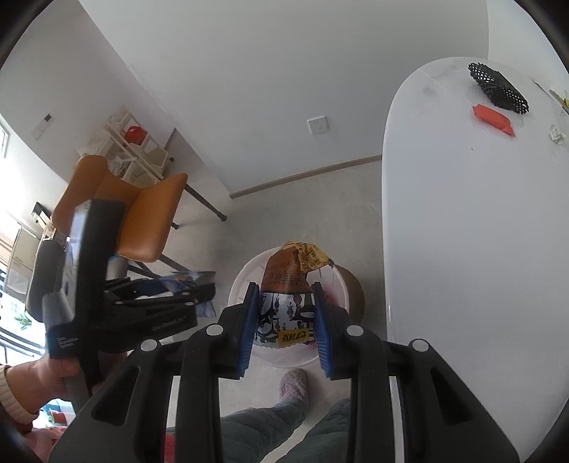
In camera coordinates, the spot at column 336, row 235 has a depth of 1035 millimetres.
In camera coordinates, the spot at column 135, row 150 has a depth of 1458 millimetres.
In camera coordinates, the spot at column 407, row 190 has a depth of 202 millimetres.
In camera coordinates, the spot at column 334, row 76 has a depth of 725 millimetres.
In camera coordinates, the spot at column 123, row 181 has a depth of 961 millimetres.
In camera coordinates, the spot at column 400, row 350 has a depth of 70 millimetres.
